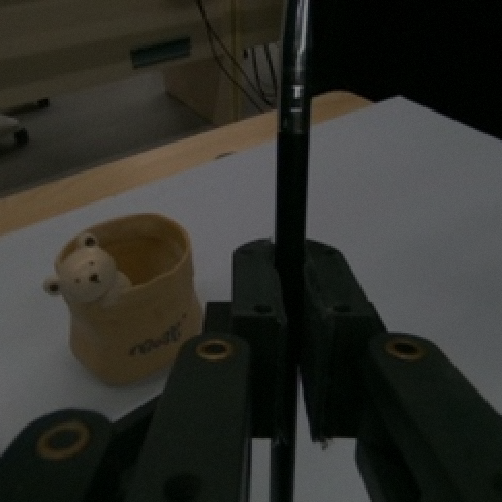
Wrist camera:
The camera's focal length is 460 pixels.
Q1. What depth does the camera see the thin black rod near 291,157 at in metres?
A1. The depth is 0.090 m.

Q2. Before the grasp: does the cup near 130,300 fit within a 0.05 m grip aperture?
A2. Nope

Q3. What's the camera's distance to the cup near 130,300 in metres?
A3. 0.239 m.

